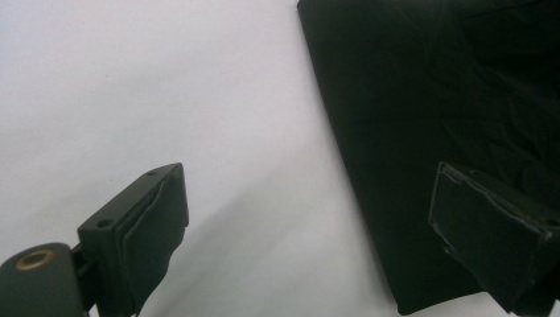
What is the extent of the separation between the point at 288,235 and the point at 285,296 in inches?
1.06

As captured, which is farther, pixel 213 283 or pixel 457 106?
pixel 457 106

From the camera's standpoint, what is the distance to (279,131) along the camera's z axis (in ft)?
0.54

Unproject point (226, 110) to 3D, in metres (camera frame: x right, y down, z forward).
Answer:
(-0.031, -0.028, 0.163)

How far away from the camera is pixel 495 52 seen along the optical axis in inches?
8.27

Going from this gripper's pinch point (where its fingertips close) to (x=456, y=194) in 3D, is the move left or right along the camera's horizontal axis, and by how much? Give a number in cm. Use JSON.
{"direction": "right", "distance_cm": 4.0}

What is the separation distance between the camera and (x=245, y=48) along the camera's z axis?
188 millimetres

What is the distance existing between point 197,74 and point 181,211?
105 mm

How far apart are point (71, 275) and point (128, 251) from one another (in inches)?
0.43

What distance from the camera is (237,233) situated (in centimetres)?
13.4

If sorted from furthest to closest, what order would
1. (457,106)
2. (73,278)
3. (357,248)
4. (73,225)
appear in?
(457,106) → (357,248) → (73,225) → (73,278)

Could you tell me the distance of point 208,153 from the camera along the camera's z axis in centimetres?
14.9

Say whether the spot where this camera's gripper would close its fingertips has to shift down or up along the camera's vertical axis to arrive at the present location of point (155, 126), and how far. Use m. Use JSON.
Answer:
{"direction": "up", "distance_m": 0.024}

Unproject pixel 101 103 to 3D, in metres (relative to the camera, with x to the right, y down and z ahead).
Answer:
(-0.092, -0.028, 0.147)

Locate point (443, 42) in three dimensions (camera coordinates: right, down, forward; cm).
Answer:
(11.8, -8.4, 20.6)

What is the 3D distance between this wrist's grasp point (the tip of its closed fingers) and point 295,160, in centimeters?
4.6

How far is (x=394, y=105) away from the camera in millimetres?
176

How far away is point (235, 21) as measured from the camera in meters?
0.20

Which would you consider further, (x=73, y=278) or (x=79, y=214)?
(x=79, y=214)

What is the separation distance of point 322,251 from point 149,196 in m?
0.09

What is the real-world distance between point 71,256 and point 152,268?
0.063 feet

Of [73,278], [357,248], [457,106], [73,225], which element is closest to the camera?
[73,278]

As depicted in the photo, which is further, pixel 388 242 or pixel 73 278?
pixel 388 242

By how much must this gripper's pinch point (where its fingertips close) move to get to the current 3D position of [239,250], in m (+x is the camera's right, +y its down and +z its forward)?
(-0.028, 0.034, 0.018)

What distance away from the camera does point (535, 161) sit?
17.9cm

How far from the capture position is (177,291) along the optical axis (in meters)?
0.12

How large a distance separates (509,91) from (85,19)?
28.1cm
